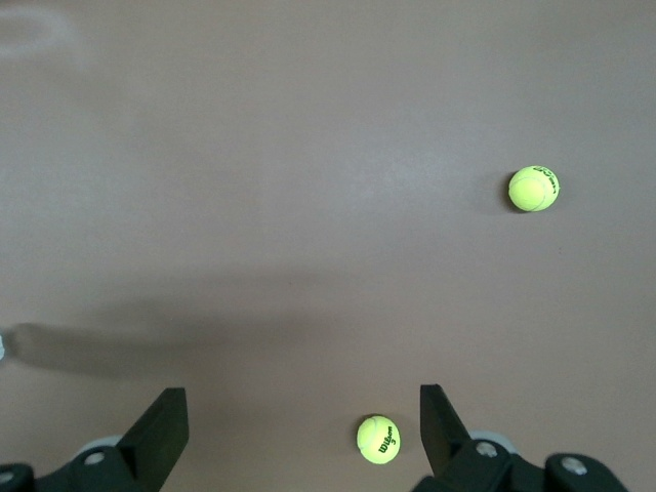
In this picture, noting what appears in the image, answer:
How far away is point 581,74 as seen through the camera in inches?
23.48

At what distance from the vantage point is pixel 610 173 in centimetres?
60.9

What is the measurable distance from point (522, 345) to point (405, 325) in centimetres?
19.3

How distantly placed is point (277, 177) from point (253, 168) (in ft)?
0.131

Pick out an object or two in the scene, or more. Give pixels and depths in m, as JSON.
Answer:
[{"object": "tennis ball", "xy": [377, 439], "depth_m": 0.604}]

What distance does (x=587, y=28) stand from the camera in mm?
590

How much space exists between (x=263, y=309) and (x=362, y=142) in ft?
1.011

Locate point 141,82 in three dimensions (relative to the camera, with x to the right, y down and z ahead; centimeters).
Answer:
(-29.6, -26.0, 61.8)

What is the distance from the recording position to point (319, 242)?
0.634 m

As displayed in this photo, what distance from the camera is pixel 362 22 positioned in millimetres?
599

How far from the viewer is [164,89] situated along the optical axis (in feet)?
2.029

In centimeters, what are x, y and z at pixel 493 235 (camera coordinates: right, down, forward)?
(25.7, -2.0, 62.4)

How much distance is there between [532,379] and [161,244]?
64.4 cm

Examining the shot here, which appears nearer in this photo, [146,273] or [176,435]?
[176,435]

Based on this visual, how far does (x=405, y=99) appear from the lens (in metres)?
0.609

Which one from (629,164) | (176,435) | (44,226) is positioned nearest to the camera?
(176,435)

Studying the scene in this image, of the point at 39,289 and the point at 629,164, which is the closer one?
the point at 629,164

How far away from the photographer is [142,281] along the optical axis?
2.129ft
